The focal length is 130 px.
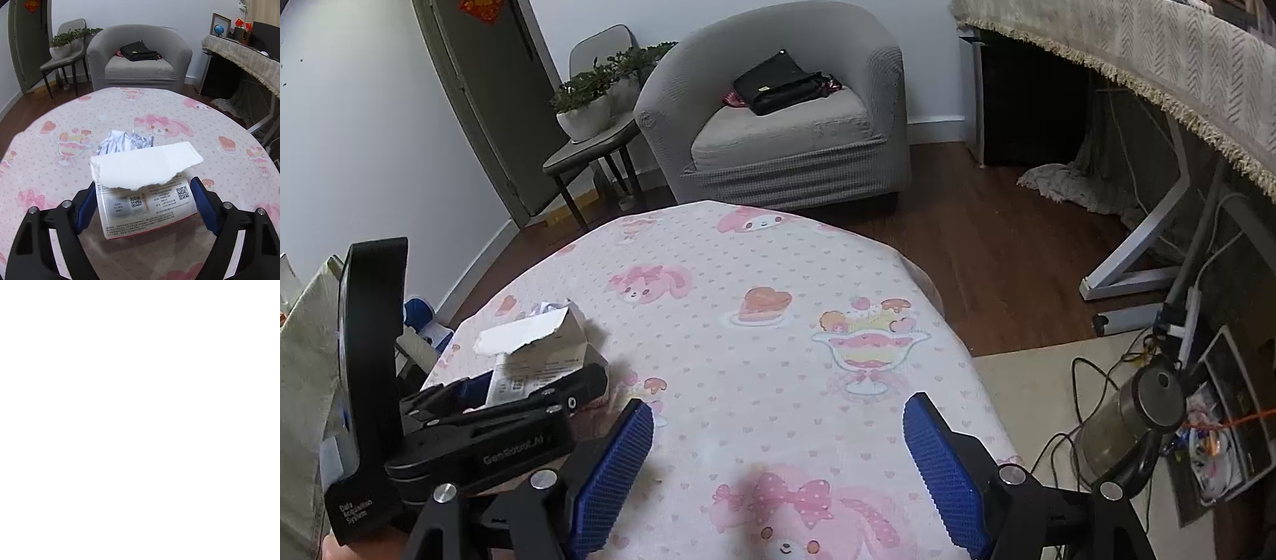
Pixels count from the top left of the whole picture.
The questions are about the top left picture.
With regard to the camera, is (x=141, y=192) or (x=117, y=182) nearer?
(x=117, y=182)

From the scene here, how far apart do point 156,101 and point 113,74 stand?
0.714 metres

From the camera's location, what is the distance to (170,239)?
0.092 meters

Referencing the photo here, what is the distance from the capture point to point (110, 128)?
180mm

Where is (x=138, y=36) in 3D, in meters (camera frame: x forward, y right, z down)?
(0.983, -0.031, -0.986)

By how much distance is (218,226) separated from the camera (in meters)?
0.054

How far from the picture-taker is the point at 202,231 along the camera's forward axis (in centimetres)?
9.4

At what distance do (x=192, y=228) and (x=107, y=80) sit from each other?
3.047 feet

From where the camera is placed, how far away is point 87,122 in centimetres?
18.6

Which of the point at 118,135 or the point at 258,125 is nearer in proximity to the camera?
the point at 118,135

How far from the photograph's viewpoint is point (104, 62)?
0.762 metres

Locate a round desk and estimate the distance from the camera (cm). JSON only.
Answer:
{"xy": [223, 133], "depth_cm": 18.1}

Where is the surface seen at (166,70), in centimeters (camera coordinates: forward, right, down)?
(80.7, 17.5, -48.3)

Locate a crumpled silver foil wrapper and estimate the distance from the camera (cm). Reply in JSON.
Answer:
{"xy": [124, 143], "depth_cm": 12.0}

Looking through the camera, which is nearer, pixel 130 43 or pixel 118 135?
pixel 118 135

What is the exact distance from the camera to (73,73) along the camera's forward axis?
949mm

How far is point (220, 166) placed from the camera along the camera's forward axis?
0.468 feet

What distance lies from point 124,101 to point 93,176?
174 mm

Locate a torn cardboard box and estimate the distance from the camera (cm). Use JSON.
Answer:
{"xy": [148, 200], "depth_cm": 8.8}

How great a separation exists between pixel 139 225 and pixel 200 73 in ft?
5.021
